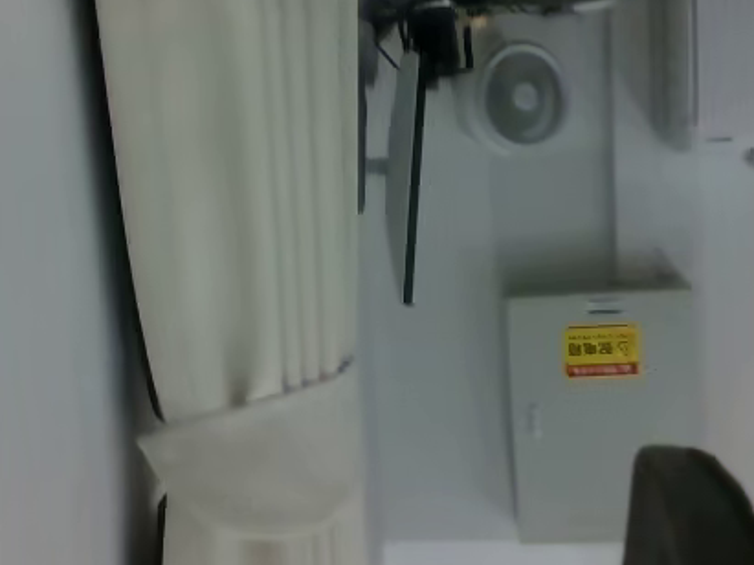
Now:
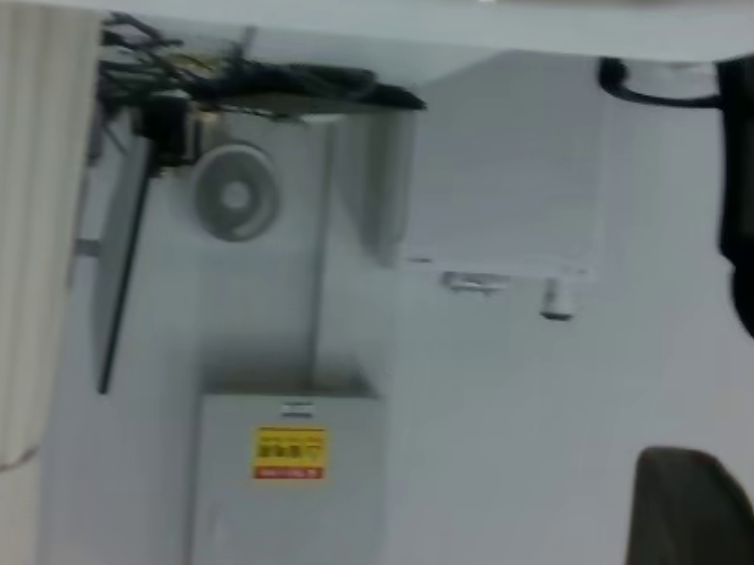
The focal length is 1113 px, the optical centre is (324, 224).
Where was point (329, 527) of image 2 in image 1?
[651, 420]
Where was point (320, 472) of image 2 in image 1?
[634, 367]
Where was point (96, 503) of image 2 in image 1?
[415, 411]
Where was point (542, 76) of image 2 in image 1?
out of view
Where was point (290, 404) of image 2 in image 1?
[596, 301]
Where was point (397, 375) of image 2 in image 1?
[707, 261]
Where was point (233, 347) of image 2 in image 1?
[530, 250]
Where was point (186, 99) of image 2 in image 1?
[451, 7]
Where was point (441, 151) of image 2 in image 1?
[731, 19]
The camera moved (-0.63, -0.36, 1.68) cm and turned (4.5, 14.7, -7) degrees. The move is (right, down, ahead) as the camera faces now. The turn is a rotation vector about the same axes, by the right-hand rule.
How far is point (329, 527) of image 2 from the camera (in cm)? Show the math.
Same point in image 1: (651, 420)
Lens distortion: small
Corrected for the turn = (651, 420) rotated by (-4.5, -14.7, 7) degrees = (329, 523)
Disparity in y = 523 − 527 = -4 px, too small to triangulate
Estimated depth ≈ 309.4 cm
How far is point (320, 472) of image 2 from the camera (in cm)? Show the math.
Same point in image 1: (634, 367)
Lens distortion: small
Corrected for the turn = (634, 367) rotated by (-4.5, -14.7, 7) degrees = (319, 470)
Disparity in y = 470 − 472 = -2 px, too small to triangulate
Estimated depth ≈ 309.2 cm
